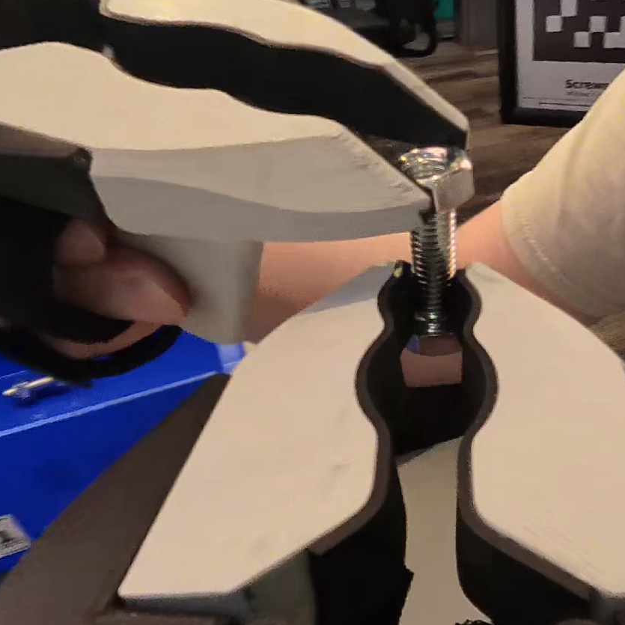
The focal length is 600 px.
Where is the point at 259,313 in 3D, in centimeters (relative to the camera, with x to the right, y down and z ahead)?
(-1.9, 0.0, 27.2)

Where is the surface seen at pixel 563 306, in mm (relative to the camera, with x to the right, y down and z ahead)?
(152, -4, 336)

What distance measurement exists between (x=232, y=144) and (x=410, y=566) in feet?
0.920

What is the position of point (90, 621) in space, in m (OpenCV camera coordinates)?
(-0.021, 0.031, 0.068)

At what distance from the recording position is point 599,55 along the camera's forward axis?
71.6cm

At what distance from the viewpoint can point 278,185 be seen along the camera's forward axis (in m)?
0.106

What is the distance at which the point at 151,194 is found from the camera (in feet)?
0.355

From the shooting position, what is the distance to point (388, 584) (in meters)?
0.314

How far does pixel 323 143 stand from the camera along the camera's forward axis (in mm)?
105

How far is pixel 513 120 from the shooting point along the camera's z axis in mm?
835

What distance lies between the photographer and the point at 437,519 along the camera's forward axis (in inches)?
13.41

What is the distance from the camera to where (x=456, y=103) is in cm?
318.0

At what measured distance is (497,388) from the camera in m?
0.087
